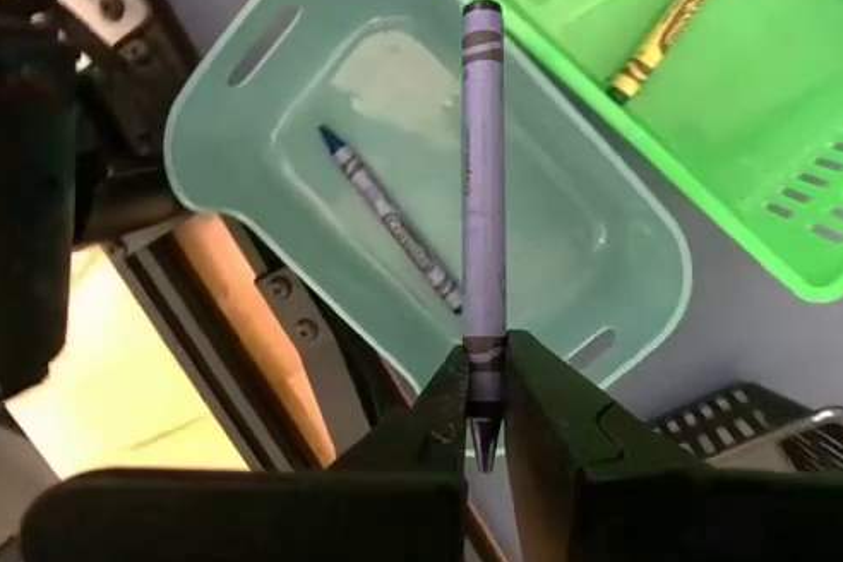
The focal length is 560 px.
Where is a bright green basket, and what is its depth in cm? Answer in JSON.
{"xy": [816, 155], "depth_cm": 19.8}
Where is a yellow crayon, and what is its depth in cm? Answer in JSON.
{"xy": [675, 23], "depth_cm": 18.5}
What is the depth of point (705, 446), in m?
0.200
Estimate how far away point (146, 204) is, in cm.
19.0
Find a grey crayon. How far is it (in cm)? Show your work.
Pixel: (480, 191)
Edge pixels: (480, 0), (485, 470)
Span in pixels = sqrt((485 - 480)^2 + (470 - 0)^2) = 470 px
Real span: about 8.8 cm
Distance from the camera = focal length * real span / span in pixels = 560 * 8.8 / 470 = 10.5 cm
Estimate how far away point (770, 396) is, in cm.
20.7
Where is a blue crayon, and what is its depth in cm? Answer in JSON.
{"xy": [391, 221], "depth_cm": 23.0}
